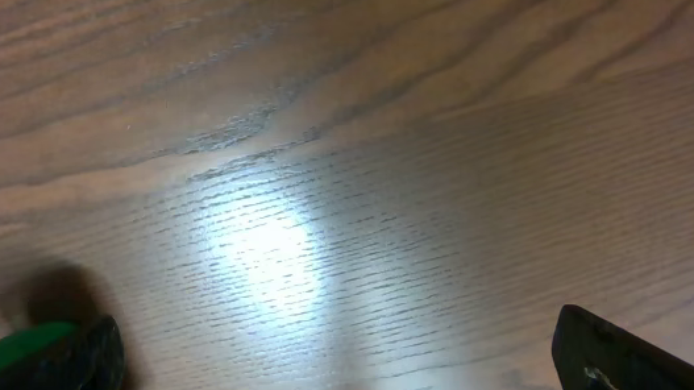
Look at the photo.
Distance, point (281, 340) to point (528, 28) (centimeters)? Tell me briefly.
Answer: The distance of point (281, 340) from point (528, 28) is about 21.3 centimetres.
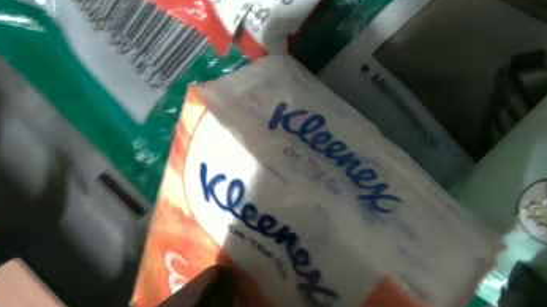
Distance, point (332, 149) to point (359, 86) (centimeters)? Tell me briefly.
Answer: The distance of point (332, 149) from point (359, 86) is about 2.1 centimetres.
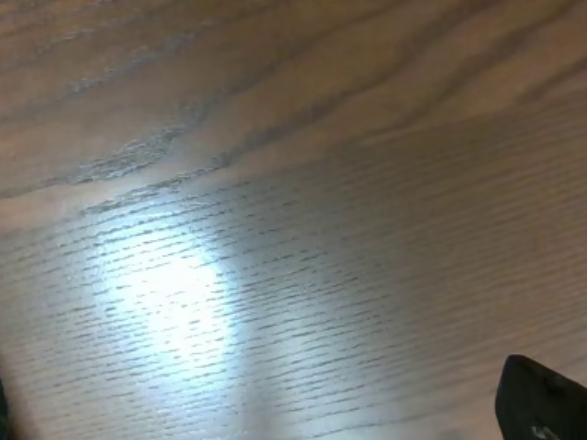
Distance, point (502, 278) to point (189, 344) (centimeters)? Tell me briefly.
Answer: The distance of point (502, 278) from point (189, 344) is about 15.5 centimetres.
